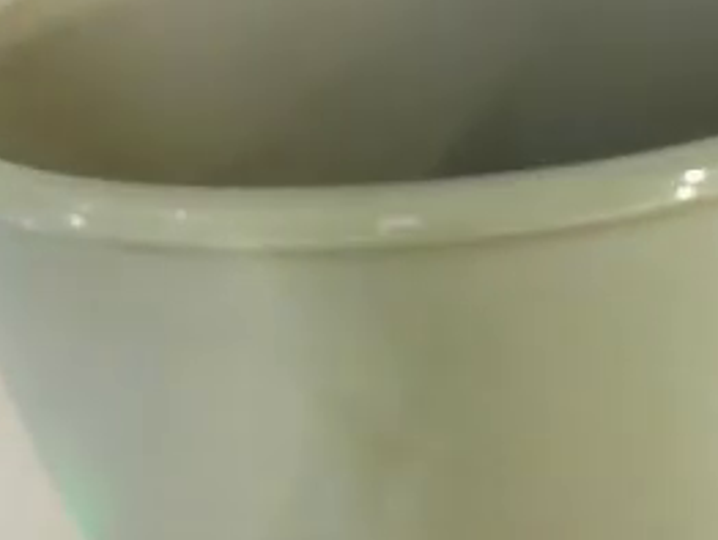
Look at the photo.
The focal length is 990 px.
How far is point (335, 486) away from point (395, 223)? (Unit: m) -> I'd say 0.019 meters.
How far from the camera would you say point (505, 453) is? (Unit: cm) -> About 6.0 centimeters from the camera.
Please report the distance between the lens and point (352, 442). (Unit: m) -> 0.061 meters, roughly.
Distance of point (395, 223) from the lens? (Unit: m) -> The depth is 0.054 meters.
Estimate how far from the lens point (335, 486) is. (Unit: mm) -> Roughly 63 millimeters.
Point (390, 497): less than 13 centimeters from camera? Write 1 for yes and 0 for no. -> 1
